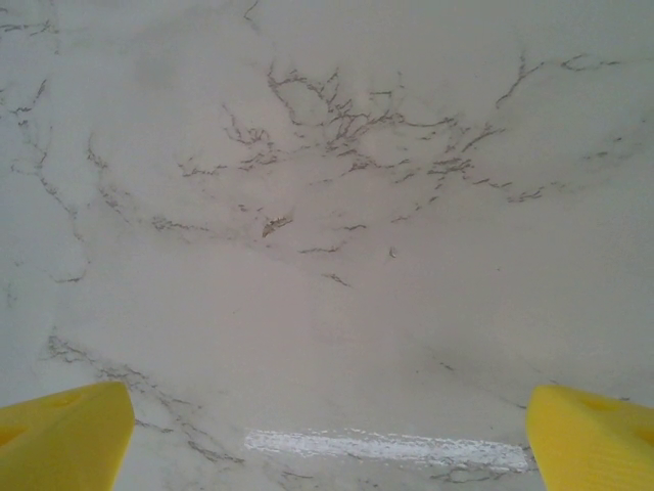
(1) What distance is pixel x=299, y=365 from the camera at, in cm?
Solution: 16.5 cm
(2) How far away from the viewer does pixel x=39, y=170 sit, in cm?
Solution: 20.7 cm
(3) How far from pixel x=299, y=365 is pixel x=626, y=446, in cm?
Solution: 11.8 cm
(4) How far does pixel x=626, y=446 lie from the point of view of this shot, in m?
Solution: 0.064 m
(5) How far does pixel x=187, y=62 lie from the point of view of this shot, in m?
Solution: 0.174 m
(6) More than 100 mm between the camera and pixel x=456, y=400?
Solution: yes
